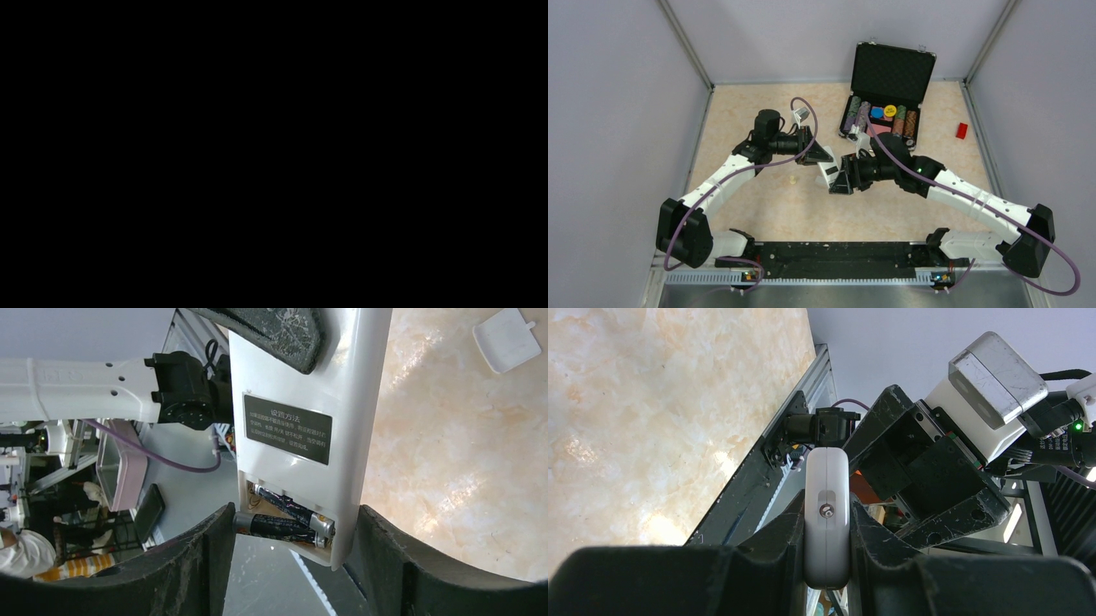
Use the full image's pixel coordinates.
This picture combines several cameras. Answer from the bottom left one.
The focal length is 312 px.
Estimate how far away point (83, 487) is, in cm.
293.7
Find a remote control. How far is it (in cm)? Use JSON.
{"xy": [355, 400], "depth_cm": 8.8}
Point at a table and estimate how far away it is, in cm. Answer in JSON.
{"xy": [467, 450], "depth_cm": 28.6}
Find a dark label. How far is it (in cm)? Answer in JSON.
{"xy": [288, 429], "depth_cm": 10.5}
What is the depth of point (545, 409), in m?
0.246
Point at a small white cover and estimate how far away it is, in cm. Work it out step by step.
Pixel: (505, 337)
Edges: (494, 315), (523, 362)
Size in the image = sqrt((523 - 494)^2 + (362 - 315)^2) = 55 px
Physical size: about 4.8 cm
Depth = focal length * physical size / size in the image = 312 * 4.8 / 55 = 27.2 cm
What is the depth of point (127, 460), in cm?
73.2
